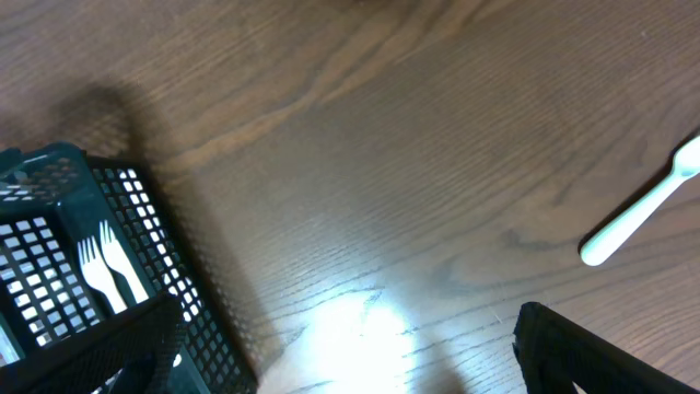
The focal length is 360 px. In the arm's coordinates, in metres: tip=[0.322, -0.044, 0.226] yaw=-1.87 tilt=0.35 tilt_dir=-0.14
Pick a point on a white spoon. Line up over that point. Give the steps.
White spoon: at (610, 236)
Spot straight below the gripper: (364, 212)
Error right in the image ≈ 0.220 m
Error up in the image ≈ -0.019 m
Image right, in the arm's axes = (cos(yaw), sin(yaw)) = (cos(-1.87), sin(-1.87)) = (-0.295, -0.956)
Image up, in the arm's axes = (-sin(yaw), cos(yaw)) = (0.956, -0.295)
Move = error right * image right + error up * image up = 0.220 * (-0.295, -0.956) + (-0.019) * (0.956, -0.295) = (-0.083, -0.205) m
Goal = tip + move = (0.322, -0.044) + (-0.083, -0.205) = (0.239, -0.249) m
Length of the move = sqrt((-0.083)^2 + (-0.205)^2) = 0.221 m
Lined up to begin with (within 0.02 m)? 0.221 >= 0.02, so no
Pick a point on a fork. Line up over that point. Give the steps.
Fork: at (95, 271)
Spot straight below the gripper: (364, 212)
Error right in the image ≈ -0.260 m
Error up in the image ≈ -0.059 m
Image right, in the arm's axes = (cos(yaw), sin(yaw)) = (cos(-1.87), sin(-1.87)) = (-0.295, -0.956)
Image up, in the arm's axes = (-sin(yaw), cos(yaw)) = (0.956, -0.295)
Move = error right * image right + error up * image up = -0.260 * (-0.295, -0.956) + (-0.059) * (0.956, -0.295) = (0.020, 0.266) m
Goal = tip + move = (0.322, -0.044) + (0.020, 0.266) = (0.342, 0.222) m
Length of the move = sqrt(0.020^2 + 0.266^2) = 0.267 m
Lined up to begin with (within 0.02 m)? 0.267 >= 0.02, so no
